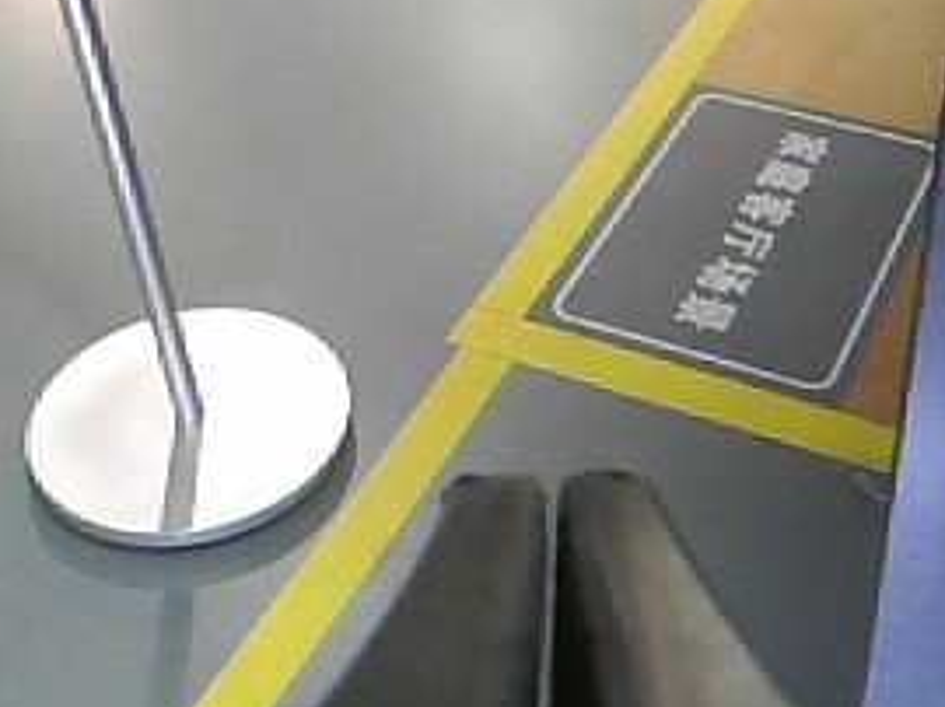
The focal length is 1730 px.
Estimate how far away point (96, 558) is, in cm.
144.2
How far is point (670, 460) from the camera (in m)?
1.523
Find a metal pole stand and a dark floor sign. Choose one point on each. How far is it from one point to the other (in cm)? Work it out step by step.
Metal pole stand: pixel (187, 425), depth ≈ 150.3 cm
Dark floor sign: pixel (747, 250), depth ≈ 176.7 cm
Gap in the image plane ≈ 53.3 cm
Depth gap = 176.7 − 150.3 = 26.4 cm
Total distance = √(gap in the image plane² + depth gap²) = √(53.3² + 26.4²) = 59.5 cm
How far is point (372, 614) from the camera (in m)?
1.386
